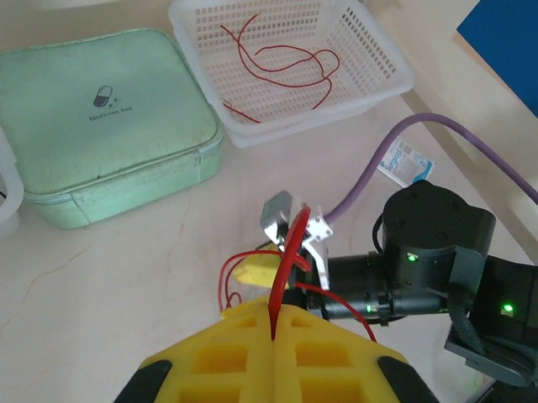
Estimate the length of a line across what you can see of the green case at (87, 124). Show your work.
Actual size ≈ 23.3 cm
Endpoints: (13, 150), (199, 87)
Apparent size = sqrt((199 - 13)^2 + (150 - 87)^2) = 196 px
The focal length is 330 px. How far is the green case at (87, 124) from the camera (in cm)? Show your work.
Distance = focal length * actual size / apparent size = 330 * 23.3 / 196 = 39.2 cm
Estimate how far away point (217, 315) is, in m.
0.43
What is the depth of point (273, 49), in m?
0.64
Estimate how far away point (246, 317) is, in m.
0.08
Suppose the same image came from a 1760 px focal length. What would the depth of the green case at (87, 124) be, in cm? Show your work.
Distance = focal length * actual size / apparent size = 1760 * 23.3 / 196 = 209.2 cm
